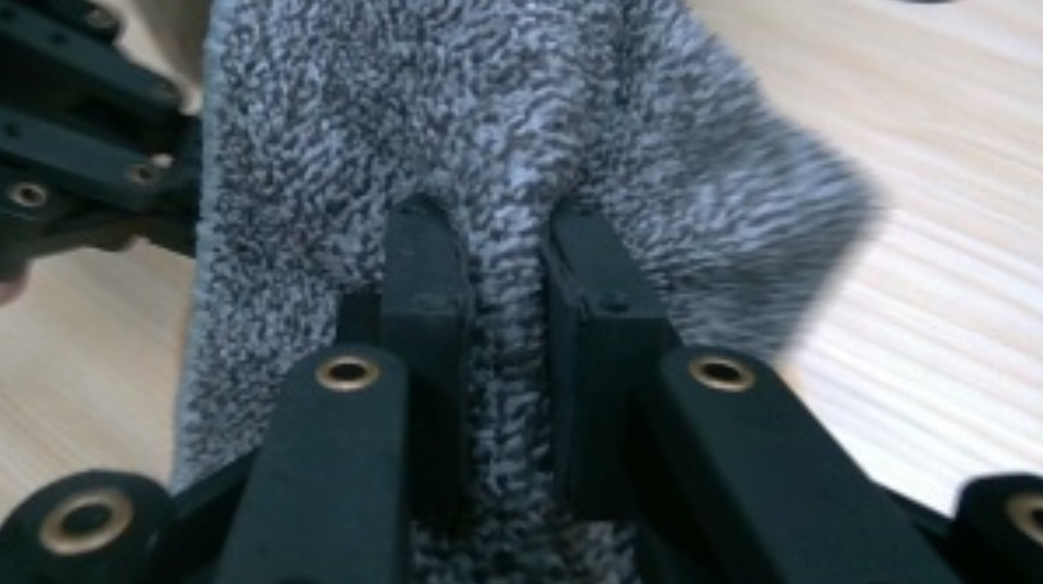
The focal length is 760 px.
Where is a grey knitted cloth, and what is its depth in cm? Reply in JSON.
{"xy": [470, 12], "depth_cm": 10.5}
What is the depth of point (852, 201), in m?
0.12
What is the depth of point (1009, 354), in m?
0.23
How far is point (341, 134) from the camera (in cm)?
10.8
